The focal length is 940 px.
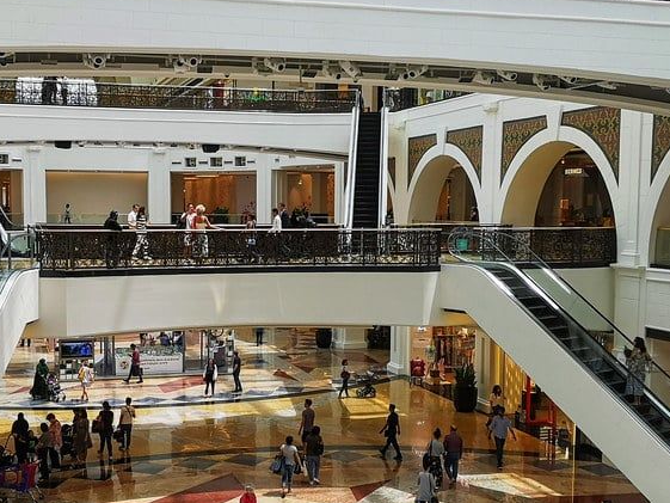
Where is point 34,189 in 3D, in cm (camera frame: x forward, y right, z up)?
(3243, -1058, 219)

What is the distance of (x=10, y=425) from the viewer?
69.5 feet

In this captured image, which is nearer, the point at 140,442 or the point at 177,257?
the point at 177,257

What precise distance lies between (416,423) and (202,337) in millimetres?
9607

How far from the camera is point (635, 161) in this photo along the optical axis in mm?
18239

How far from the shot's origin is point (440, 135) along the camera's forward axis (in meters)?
26.2

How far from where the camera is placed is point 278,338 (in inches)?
1410

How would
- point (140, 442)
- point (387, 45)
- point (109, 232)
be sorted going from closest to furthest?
point (387, 45)
point (109, 232)
point (140, 442)

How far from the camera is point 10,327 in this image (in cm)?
1313

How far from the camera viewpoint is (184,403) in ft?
78.2

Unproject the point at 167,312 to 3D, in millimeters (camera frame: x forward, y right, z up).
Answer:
(16177, -2919, -1063)

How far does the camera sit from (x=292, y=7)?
12311 millimetres

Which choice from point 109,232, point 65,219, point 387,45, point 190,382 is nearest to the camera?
point 387,45

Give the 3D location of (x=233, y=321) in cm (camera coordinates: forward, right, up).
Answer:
(1663, -182, -126)

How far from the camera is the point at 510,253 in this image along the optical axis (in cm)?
1700

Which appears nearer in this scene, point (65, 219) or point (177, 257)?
point (177, 257)

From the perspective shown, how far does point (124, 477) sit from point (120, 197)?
25889 mm

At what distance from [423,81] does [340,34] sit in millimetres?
2621

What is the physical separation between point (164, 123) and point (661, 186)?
47.4 feet

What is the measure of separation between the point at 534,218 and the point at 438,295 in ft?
25.1

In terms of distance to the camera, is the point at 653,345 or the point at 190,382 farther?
the point at 190,382

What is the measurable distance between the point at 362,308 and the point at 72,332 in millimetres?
5274

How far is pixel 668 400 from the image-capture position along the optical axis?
562 inches
